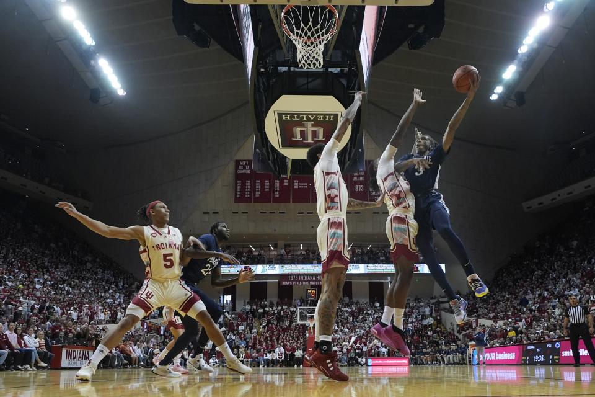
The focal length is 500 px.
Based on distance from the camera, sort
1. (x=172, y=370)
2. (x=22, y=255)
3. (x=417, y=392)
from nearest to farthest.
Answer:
(x=417, y=392), (x=172, y=370), (x=22, y=255)

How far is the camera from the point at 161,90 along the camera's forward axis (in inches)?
989

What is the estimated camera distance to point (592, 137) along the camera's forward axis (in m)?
29.2

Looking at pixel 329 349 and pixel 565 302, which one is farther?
pixel 565 302

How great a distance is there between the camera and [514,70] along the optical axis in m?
21.2

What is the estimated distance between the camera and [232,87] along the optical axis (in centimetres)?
2720

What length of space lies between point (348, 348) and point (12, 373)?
15.8 m

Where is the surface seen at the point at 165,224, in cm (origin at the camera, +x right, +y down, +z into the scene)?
(-143, 29, 539)

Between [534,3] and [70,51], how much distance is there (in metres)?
17.7

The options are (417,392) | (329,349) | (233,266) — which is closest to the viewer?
(417,392)

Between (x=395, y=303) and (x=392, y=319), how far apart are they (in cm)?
19

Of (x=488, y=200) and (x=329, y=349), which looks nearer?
(x=329, y=349)

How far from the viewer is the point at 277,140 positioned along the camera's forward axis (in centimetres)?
1423

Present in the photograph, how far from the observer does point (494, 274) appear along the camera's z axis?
103 feet

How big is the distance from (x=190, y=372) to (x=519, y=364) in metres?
10.1

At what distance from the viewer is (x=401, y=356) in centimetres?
2014

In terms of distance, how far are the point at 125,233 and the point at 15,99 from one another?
80.3ft

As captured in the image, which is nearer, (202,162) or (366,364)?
(366,364)

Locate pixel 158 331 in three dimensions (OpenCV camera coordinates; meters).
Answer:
(-6.21, 5.96, 22.25)

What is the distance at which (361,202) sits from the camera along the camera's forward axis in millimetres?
5402

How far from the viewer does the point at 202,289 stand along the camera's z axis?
33.8 metres

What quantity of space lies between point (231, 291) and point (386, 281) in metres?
11.0

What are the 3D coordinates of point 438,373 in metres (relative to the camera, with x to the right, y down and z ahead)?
(1.84, 2.29, 6.48)
